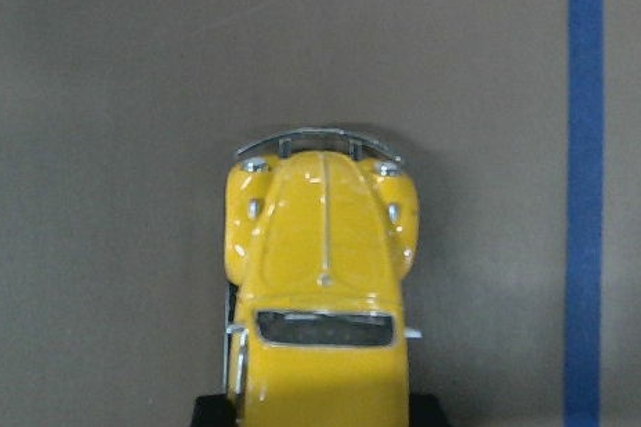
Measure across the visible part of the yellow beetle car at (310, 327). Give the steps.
True size ~ 4.0 cm
Edge pixels: (226, 327), (404, 328)
Size in the image = sqrt((404 - 226)**2 + (328 - 327)**2) = 178 px
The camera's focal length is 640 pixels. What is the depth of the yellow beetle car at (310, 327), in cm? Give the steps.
Depth = focal length * true size / size in the image = 640 * 4.0 / 178 = 14.4 cm
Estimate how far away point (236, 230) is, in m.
0.158
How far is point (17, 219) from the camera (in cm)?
18.1
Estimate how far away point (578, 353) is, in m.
0.183
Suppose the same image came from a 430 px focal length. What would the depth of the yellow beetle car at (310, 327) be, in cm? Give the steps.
Depth = focal length * true size / size in the image = 430 * 4.0 / 178 = 9.7 cm
